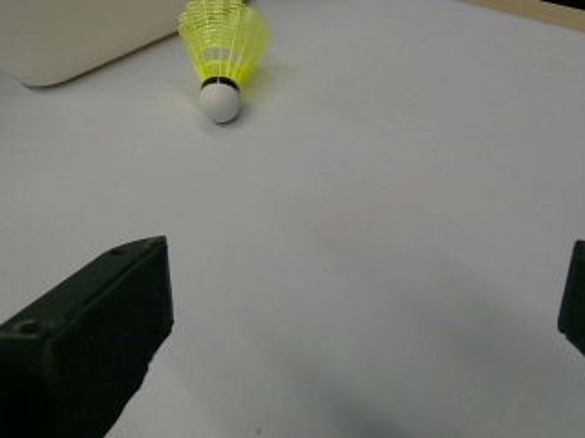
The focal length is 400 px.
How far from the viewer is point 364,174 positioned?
0.23m

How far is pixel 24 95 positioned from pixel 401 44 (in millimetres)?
313

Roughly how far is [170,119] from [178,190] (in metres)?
0.08

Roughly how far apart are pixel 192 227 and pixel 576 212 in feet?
0.67

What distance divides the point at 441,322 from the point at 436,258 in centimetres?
3.4

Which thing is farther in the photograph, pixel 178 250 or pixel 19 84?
pixel 19 84

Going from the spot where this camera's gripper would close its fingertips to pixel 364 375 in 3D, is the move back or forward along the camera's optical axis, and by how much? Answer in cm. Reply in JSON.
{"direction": "forward", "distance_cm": 4.8}

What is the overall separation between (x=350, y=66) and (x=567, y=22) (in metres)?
0.20

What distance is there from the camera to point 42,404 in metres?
0.05

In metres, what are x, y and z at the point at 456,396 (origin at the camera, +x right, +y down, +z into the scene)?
(0.063, 0.069, 0.148)

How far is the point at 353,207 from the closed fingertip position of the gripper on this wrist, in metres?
0.11

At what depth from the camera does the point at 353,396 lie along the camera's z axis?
0.506 feet

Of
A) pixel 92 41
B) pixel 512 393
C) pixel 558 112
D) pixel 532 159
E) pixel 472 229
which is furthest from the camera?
pixel 92 41

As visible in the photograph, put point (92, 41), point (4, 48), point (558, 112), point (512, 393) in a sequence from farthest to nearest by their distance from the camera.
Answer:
point (92, 41) → point (4, 48) → point (558, 112) → point (512, 393)

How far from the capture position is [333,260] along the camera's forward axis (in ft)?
0.65

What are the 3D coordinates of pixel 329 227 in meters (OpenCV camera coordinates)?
(0.020, 0.004, 0.210)

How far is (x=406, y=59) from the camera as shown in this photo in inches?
12.26

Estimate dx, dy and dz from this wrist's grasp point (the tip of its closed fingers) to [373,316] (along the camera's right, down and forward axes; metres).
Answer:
(0.018, 0.037, 0.063)

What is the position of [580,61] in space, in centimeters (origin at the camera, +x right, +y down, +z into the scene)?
(21.8, -12.0, 28.2)

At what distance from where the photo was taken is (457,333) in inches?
6.45

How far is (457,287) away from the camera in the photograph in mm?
177

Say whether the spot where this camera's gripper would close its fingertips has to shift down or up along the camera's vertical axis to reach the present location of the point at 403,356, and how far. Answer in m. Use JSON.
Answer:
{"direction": "down", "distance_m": 0.051}

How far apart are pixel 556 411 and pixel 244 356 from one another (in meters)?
0.12

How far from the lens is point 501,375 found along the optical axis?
150 millimetres

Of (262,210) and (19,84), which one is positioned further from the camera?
(19,84)

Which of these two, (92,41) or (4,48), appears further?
(92,41)

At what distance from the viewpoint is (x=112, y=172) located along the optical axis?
0.26 meters
